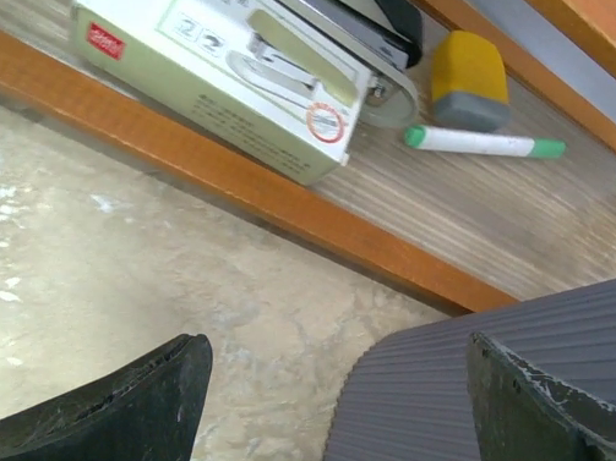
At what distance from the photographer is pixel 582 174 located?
1.222 ft

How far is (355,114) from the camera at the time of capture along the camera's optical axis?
0.234 meters

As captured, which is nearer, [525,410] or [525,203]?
[525,410]

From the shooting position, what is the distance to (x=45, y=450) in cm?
7.4

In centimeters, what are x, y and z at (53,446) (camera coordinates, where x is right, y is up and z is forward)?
(-3.5, -3.0, 7.5)

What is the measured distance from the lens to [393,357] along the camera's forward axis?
0.809 ft

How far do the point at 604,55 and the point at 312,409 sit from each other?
19.2 centimetres

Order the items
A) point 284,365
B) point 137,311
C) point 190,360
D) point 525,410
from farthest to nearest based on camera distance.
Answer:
point 284,365 → point 137,311 → point 190,360 → point 525,410

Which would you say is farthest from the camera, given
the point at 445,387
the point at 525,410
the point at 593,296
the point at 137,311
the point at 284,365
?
the point at 284,365

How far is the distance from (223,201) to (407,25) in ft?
0.433

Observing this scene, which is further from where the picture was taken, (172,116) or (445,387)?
(172,116)

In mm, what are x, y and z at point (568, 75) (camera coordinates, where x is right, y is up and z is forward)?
(186, 111, 364)

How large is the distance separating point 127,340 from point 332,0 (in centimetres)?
18.2

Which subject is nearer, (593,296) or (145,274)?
(593,296)

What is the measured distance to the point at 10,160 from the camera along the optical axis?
0.730 feet

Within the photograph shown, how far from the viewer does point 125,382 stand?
4.13 inches

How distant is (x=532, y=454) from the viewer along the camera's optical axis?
0.287ft

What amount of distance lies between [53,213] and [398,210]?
16.8cm

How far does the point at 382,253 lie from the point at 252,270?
64mm

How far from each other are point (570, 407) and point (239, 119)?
170mm

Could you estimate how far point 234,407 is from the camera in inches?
9.30

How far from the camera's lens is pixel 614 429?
7.5cm

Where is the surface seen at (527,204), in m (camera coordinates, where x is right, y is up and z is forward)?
(0.147, 0.017, 0.342)
